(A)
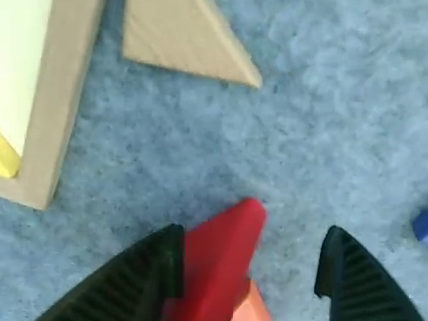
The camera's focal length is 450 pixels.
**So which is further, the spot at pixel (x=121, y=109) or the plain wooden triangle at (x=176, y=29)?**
Farther: the spot at pixel (x=121, y=109)

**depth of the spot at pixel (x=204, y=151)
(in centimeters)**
I'd say 13.2 cm.

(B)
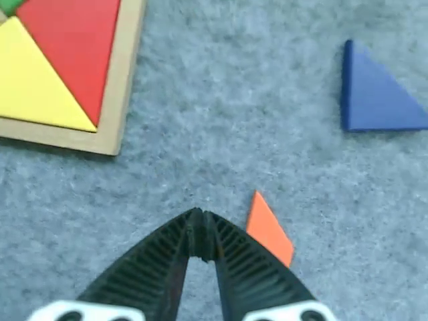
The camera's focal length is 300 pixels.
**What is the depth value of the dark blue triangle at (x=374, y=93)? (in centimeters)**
The camera is 15.1 cm from the dark blue triangle at (x=374, y=93).

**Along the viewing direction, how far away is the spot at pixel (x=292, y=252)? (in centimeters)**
Looks like 15.3 cm.

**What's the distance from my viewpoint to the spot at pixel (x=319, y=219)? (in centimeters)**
It's 16.1 cm away.

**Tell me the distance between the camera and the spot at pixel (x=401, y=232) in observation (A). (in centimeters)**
The spot at pixel (x=401, y=232) in observation (A) sits about 14.4 cm away.

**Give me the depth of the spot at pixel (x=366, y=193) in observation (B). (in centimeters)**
Maybe 16.1 cm.

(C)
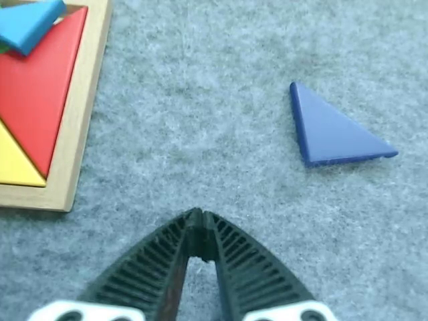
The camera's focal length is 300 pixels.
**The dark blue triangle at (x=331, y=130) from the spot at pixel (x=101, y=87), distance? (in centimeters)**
My estimate is 12.3 cm.

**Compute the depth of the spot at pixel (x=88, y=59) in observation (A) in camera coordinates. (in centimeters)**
Approximately 11.3 cm.

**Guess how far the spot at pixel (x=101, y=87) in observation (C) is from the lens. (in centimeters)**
It's roughly 16.2 cm from the lens.

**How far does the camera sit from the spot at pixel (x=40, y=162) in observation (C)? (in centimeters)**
The camera is 14.0 cm from the spot at pixel (x=40, y=162) in observation (C).

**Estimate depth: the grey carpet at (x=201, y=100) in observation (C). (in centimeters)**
Depth: 16.4 cm.

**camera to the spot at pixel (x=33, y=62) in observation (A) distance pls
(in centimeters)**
Approximately 11.8 cm.

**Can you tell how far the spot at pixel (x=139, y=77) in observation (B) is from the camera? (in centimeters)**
Maybe 15.6 cm.

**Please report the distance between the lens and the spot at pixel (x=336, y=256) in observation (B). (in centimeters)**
Approximately 16.2 cm.

